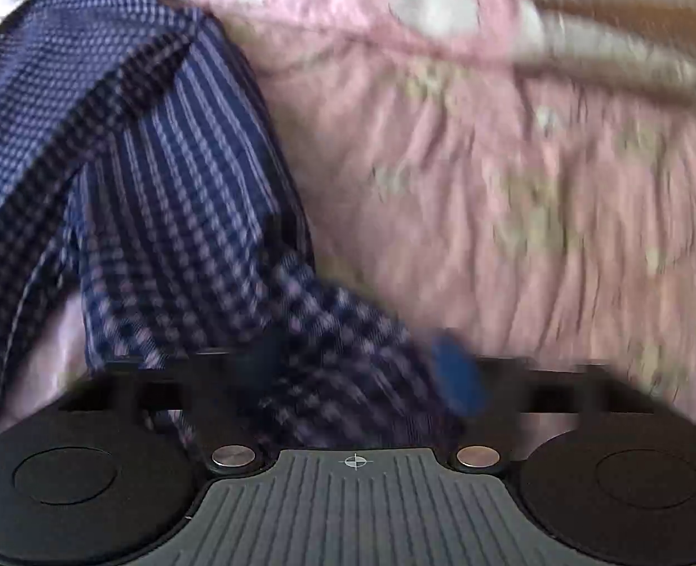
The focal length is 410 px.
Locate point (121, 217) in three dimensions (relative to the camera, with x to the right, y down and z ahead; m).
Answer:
(-0.128, -0.035, 0.208)

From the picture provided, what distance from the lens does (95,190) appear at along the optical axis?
0.696 feet

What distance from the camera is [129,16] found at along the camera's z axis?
27.9cm

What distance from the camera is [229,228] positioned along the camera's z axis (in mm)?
204

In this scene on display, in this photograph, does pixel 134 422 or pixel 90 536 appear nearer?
pixel 90 536

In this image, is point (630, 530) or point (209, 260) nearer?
point (630, 530)

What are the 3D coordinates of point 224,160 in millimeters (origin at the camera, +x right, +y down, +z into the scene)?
(-70, -68, 220)

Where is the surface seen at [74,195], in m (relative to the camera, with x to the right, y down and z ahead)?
(-0.170, -0.052, 0.212)

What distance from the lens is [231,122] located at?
0.751 feet

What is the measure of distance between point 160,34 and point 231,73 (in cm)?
9.0

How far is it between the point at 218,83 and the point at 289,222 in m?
0.126

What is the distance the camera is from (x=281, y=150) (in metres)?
0.226

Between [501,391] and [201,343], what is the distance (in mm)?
136

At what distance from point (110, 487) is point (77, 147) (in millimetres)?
257

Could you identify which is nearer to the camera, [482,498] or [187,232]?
[482,498]

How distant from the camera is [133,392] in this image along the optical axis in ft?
0.246

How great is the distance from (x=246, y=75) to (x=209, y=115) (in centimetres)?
4.2

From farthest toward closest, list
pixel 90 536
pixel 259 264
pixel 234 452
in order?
pixel 259 264
pixel 234 452
pixel 90 536

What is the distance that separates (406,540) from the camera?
0.154ft

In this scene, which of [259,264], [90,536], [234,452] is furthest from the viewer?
[259,264]

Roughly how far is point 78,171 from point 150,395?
0.708ft

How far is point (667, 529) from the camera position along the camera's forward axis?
0.036 m

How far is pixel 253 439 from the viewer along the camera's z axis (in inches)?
2.59
